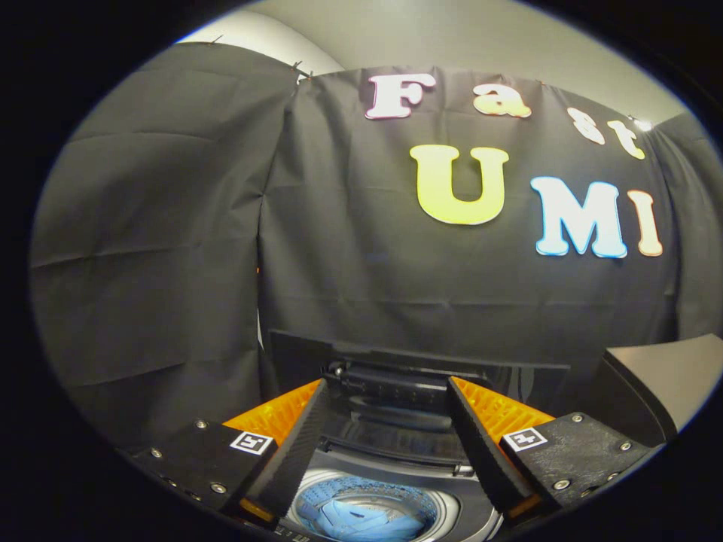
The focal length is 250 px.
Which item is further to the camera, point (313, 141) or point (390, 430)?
point (313, 141)

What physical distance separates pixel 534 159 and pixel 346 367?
35.24 inches

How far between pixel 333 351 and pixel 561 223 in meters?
0.786

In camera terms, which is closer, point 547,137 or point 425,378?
point 425,378

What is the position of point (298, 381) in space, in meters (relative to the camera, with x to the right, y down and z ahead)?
(-0.083, 0.155, 0.273)

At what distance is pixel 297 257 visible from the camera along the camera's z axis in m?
0.731

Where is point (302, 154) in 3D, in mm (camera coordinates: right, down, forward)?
(-209, -446, 729)

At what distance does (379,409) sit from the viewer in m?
0.234

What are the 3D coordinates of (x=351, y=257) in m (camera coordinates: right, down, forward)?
(-0.031, -0.048, 0.738)

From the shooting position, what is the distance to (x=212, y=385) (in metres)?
0.566

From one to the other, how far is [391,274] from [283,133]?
704 millimetres

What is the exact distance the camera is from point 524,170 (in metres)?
0.623

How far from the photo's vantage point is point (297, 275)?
0.731m

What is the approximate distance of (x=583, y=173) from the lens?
1.725 feet

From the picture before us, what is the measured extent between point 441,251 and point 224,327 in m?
0.690

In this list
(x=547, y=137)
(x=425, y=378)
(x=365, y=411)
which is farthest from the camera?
(x=547, y=137)

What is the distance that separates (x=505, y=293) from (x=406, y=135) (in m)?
0.686

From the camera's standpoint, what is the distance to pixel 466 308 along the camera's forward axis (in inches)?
26.89

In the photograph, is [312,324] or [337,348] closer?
[337,348]

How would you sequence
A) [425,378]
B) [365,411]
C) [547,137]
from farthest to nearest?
[547,137], [365,411], [425,378]

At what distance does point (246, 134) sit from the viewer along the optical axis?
2.139 ft

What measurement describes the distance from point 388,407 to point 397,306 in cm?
50.7

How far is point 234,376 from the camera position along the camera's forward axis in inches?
24.62
